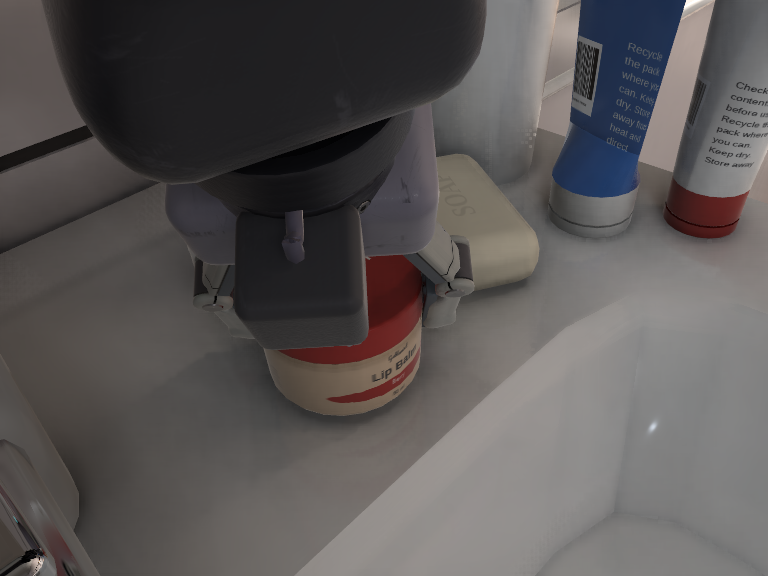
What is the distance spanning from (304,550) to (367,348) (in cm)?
6.0

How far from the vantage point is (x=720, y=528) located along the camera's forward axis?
0.266 m

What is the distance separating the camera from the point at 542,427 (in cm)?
24.3

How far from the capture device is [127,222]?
0.320 m

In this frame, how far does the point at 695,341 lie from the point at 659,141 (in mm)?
455

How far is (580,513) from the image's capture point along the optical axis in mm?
271

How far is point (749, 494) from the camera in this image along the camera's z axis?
25.8 centimetres

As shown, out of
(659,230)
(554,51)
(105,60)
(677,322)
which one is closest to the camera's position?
(105,60)

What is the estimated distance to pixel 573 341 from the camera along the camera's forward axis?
0.249 m

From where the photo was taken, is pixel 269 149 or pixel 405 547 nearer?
pixel 269 149

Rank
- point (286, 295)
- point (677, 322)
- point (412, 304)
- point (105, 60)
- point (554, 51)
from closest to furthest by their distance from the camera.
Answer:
point (105, 60), point (286, 295), point (412, 304), point (677, 322), point (554, 51)

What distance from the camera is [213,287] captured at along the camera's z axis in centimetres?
18.4

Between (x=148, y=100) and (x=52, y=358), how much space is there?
0.214 metres

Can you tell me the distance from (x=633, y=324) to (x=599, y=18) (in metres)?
0.123

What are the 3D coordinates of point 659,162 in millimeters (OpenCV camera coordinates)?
(289, -132, 681)

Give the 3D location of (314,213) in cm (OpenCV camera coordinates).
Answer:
(-1.3, -1.3, 11.7)

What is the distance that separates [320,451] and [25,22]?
0.223 metres

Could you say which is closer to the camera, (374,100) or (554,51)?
(374,100)

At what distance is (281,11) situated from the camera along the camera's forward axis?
62 millimetres

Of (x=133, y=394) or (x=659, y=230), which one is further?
(x=659, y=230)

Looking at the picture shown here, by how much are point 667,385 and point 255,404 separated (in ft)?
0.545

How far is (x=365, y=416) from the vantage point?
22.0 centimetres

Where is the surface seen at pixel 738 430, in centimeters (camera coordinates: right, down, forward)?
(14.1, 5.7, 25.8)
